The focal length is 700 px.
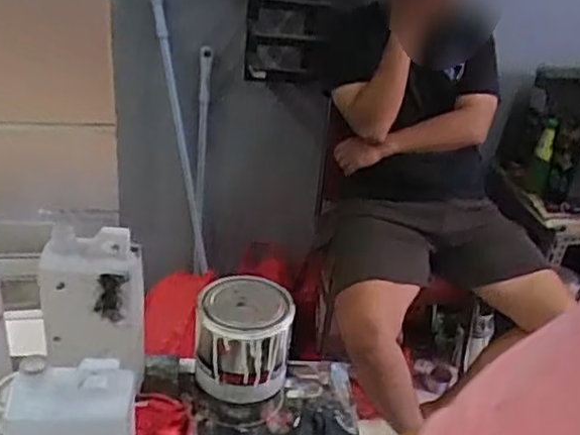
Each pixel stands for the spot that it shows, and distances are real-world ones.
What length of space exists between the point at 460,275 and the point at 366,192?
0.337 meters

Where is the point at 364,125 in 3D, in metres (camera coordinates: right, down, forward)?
(0.196, -0.240, 1.828)

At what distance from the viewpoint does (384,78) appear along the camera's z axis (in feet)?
5.598

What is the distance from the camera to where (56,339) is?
0.762 metres

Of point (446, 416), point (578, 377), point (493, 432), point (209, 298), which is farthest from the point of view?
point (209, 298)

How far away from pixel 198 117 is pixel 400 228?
806mm

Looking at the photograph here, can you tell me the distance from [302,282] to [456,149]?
1.851ft

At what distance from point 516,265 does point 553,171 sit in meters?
0.366

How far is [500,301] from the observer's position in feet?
5.923

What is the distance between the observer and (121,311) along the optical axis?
0.748 metres

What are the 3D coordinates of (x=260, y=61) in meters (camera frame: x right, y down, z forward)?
(-0.084, -0.458, 2.078)

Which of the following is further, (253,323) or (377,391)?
(377,391)

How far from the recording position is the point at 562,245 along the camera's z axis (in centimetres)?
203.9

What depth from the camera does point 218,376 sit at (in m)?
0.798

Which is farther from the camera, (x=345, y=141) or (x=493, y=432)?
(x=345, y=141)

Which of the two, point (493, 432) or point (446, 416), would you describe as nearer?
point (493, 432)

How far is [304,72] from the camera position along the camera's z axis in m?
2.093

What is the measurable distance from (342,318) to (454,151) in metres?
0.600

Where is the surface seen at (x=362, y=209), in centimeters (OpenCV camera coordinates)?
(17.9, -2.0, 171.4)

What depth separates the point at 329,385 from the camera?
0.903 metres

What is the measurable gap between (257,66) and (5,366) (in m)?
1.487

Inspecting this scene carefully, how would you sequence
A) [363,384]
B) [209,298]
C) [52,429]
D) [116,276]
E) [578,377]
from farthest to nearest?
[363,384] → [209,298] → [116,276] → [52,429] → [578,377]

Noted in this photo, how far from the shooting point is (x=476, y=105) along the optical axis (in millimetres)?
1944
